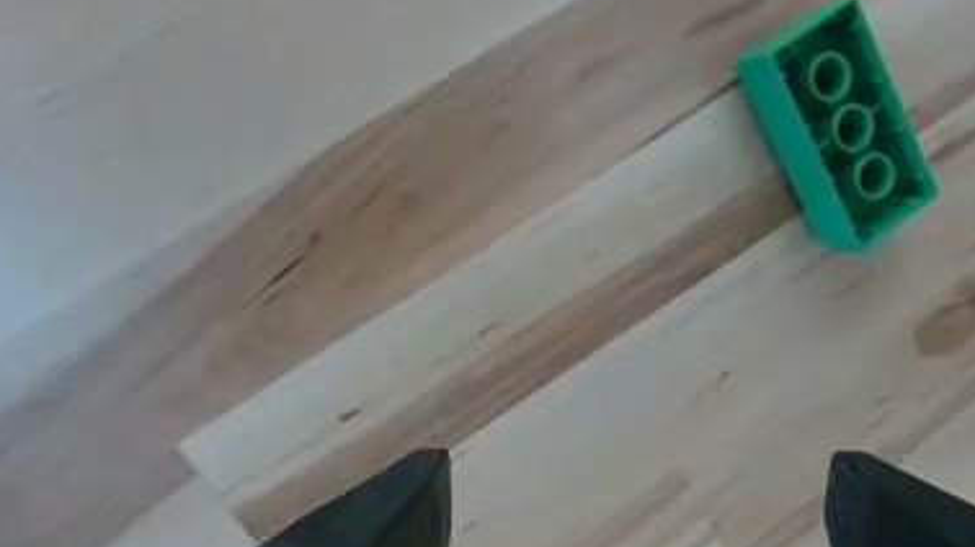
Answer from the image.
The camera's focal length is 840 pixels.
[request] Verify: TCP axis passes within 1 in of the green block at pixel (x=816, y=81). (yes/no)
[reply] No.
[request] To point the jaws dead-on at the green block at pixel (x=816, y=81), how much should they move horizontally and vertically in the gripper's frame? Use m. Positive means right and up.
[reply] (0.058, 0.046)
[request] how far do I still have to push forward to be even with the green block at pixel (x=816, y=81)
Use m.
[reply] 0.155
